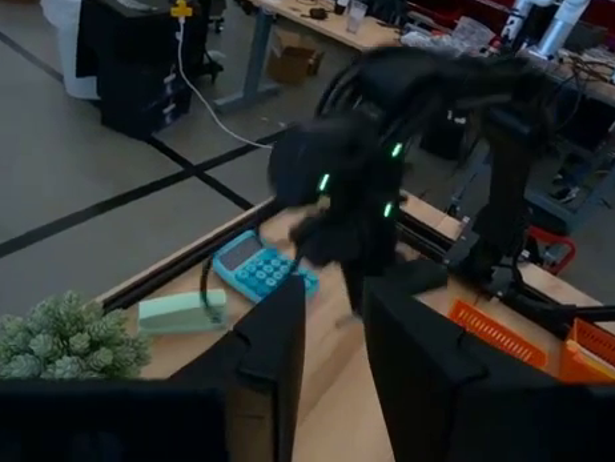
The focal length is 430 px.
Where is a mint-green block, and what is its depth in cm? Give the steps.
Position in the image: (172, 314)
Edge pixels: (138, 317), (227, 309)
Size in pixels = sqrt((227 - 138)**2 + (317 - 309)**2) = 89 px
Physical size ~ 11.2 cm
Distance from the camera = focal length * physical size / size in pixels = 430 * 11.2 / 89 = 54.1 cm
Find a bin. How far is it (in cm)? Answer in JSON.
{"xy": [60, 1], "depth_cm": 224.6}
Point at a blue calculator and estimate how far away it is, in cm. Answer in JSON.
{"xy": [252, 266], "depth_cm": 67.3}
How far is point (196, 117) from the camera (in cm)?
284.5
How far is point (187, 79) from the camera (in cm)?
270.4
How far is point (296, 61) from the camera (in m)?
3.657
